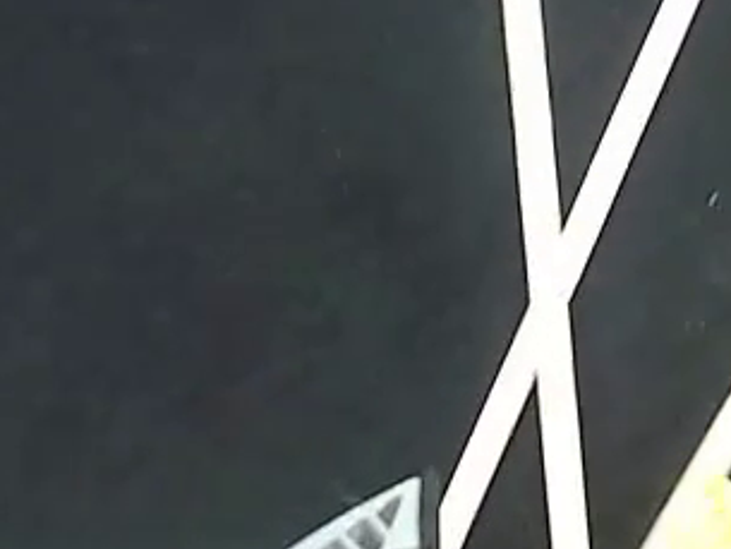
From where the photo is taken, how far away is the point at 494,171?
185 mm

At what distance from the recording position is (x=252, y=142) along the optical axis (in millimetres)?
188

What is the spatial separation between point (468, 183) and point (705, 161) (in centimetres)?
4.1

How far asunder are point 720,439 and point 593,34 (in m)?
0.07

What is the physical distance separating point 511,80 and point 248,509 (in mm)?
84

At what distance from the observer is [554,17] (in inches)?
7.40

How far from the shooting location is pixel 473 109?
0.19 metres

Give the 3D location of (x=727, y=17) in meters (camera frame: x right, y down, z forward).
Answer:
(0.062, -0.044, 0.186)

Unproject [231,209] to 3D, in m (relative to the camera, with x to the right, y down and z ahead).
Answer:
(-0.022, -0.011, 0.186)

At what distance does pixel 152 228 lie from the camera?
7.34 inches

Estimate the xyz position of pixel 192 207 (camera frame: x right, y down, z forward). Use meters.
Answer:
(-0.028, -0.011, 0.187)

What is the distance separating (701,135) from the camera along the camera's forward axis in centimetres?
18.3

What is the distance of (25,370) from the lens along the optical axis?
18.4cm

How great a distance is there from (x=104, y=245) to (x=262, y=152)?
3.0 centimetres

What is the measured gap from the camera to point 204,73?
190mm

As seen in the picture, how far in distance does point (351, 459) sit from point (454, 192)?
0.157 feet

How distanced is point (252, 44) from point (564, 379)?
7.7 cm

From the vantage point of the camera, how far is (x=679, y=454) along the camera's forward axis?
17.5cm
